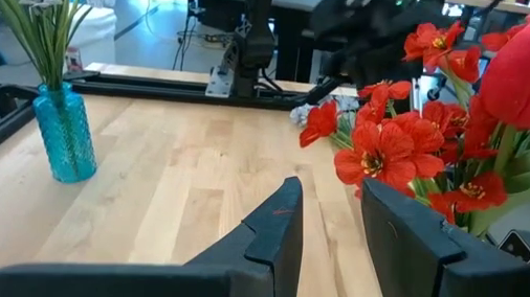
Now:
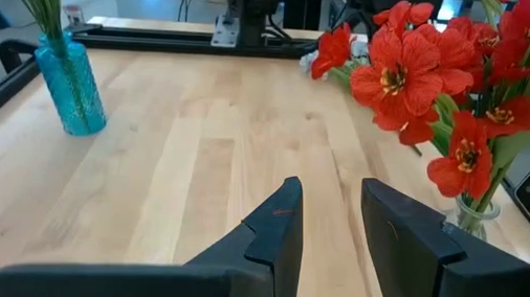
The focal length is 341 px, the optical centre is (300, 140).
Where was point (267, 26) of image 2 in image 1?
[260, 78]
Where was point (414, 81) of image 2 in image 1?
[390, 166]
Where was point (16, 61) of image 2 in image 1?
[11, 105]
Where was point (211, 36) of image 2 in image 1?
[205, 85]
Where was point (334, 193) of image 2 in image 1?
[320, 249]
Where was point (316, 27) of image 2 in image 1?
[307, 80]
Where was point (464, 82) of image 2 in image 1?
[435, 167]
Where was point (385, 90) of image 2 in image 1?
[366, 172]
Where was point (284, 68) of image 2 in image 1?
[275, 119]
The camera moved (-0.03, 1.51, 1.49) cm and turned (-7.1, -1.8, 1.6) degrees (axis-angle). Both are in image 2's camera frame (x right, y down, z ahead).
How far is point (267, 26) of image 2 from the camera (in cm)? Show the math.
Same point in image 1: (260, 78)
Lens distortion: small
With the camera's turn undone = (260, 78) rotated by (7.1, 1.8, -1.6) degrees = (267, 34)
Parallax in y = 34 - 26 = 8 px, too small to triangulate
Estimated depth: about 73.5 cm
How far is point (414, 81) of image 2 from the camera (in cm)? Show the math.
Same point in image 1: (390, 166)
Lens distortion: small
With the camera's turn undone = (390, 166) rotated by (7.1, 1.8, -1.6) degrees = (402, 121)
Parallax in y = 121 - 81 = 40 px
Pixels from centre = 121 - 140 = -19 px
Depth = (focal length * move down - pixels from centre * move ahead) / parallax = (341 * 1.51 - (-19) * 1.49) / 40 = (514.91 - (-28.31)) / 40 = 543.22 / 40 = 13.6 cm
